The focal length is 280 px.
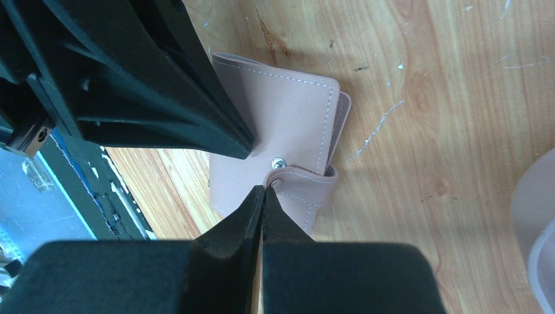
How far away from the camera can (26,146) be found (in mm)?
109

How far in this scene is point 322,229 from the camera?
0.186 metres

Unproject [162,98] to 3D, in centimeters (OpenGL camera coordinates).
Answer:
(-4.1, 2.1, -10.3)

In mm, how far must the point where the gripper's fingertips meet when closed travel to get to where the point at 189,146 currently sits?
45

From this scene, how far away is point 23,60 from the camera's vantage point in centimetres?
8.0

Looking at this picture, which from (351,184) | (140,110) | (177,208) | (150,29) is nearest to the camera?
(150,29)

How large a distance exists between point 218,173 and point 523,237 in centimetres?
14.9

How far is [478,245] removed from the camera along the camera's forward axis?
144 mm

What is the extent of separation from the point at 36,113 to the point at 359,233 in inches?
6.81

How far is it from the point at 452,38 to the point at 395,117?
0.040m

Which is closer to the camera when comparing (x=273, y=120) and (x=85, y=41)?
(x=85, y=41)

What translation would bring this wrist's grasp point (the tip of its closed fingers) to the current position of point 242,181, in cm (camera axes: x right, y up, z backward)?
(-1.4, 0.4, -2.2)

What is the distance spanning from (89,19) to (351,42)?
0.104 meters

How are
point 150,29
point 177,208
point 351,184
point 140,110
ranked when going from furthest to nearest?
point 177,208
point 351,184
point 140,110
point 150,29

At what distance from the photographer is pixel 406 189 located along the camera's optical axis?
0.488 feet

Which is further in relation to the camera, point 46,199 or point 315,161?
point 46,199

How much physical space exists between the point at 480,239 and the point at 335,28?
129mm

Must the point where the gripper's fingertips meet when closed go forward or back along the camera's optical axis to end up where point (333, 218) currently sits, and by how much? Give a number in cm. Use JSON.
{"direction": "forward", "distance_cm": 2.9}

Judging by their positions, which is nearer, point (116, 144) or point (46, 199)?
point (116, 144)

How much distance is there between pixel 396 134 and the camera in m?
0.139

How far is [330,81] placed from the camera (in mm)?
123

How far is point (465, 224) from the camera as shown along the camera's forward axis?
14.3 cm

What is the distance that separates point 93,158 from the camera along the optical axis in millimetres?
281

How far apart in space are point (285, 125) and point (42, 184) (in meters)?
0.375

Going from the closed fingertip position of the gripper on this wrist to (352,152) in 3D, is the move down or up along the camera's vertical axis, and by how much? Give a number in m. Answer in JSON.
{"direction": "up", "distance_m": 0.021}

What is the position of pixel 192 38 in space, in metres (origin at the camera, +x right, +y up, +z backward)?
(-0.033, 0.047, -0.112)

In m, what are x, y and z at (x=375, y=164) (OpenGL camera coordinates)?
(0.054, -0.005, -0.151)
